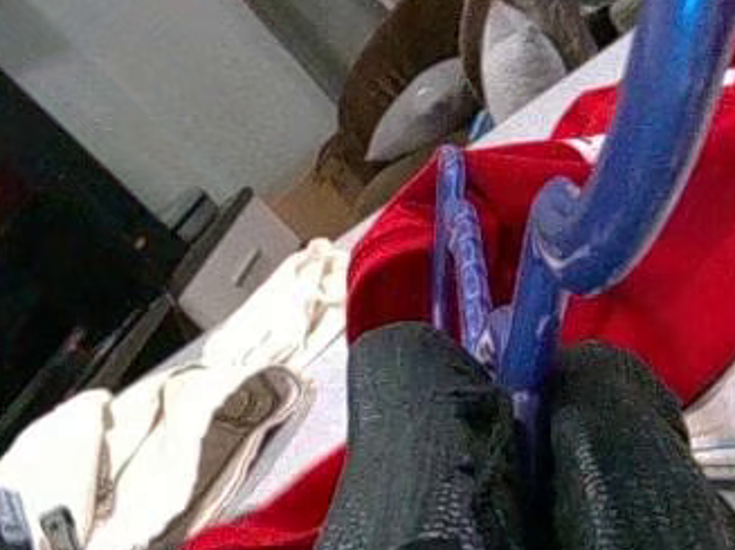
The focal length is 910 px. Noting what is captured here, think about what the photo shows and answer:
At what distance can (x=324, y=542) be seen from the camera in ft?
0.220

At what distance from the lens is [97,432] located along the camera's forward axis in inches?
29.10

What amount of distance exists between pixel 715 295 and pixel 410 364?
21.5 centimetres

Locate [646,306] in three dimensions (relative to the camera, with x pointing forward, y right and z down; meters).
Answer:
(0.286, 0.090, 0.011)

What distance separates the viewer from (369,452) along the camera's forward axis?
0.240 ft

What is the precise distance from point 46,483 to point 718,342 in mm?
551

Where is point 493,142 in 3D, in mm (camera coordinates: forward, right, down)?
(782, 110, -114)

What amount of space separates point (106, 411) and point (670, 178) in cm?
77.1

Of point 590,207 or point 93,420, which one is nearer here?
point 590,207

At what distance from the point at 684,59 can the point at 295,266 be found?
761 mm

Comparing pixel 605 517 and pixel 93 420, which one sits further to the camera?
pixel 93 420

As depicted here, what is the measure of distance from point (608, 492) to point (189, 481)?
0.579 m

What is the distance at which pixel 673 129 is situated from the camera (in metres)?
0.056

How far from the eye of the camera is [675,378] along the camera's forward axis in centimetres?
27.2

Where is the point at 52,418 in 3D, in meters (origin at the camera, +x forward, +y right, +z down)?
(0.781, -0.263, 0.122)

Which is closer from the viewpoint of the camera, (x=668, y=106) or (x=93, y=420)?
(x=668, y=106)

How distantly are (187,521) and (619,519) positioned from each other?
596 millimetres

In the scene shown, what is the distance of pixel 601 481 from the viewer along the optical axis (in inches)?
2.71

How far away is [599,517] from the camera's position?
66 millimetres

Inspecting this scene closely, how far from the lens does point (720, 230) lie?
0.282m

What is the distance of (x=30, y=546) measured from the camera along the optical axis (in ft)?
1.044
